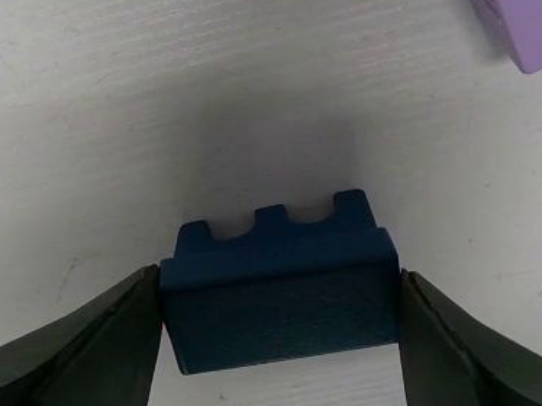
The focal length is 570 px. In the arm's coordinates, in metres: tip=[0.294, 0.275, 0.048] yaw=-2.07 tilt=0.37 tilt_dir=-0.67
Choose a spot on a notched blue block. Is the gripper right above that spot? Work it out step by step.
Notched blue block: at (281, 292)
Where the gripper would land: (282, 284)
Gap right in the picture ≈ 0.000 m
Gap up in the picture ≈ 0.000 m
Picture right, in the arm's axes = (cos(yaw), sin(yaw)) = (cos(-2.07), sin(-2.07)) = (-0.479, -0.878)
Picture up, in the arm's axes = (-sin(yaw), cos(yaw)) = (0.878, -0.479)
Move = gap right × picture right + gap up × picture up = 0.000 × (-0.479, -0.878) + 0.000 × (0.878, -0.479) = (0.000, 0.000) m
New position = tip + move = (0.294, 0.275) + (0.000, 0.000) = (0.294, 0.275) m
Distance to move = √(0.000² + 0.000²) = 0.000 m
Lined up (within 0.02 m)? 0.000 < 0.02, so yes
